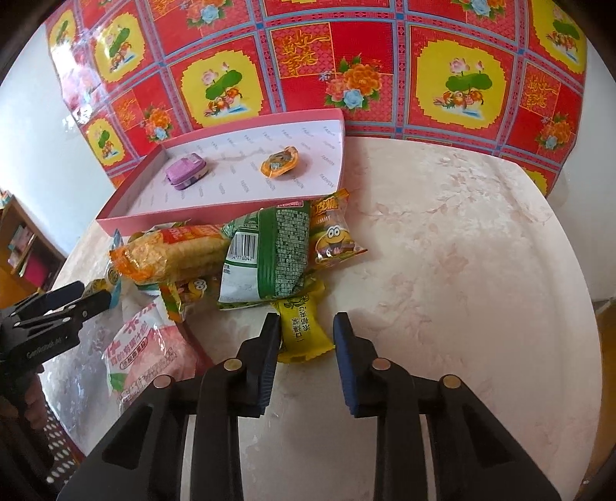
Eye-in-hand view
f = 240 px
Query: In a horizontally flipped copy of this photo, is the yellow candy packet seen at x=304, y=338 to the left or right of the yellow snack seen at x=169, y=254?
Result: left
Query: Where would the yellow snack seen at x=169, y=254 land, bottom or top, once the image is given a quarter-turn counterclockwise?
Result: bottom
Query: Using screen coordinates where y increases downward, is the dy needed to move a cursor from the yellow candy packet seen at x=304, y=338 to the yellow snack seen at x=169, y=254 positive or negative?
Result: negative
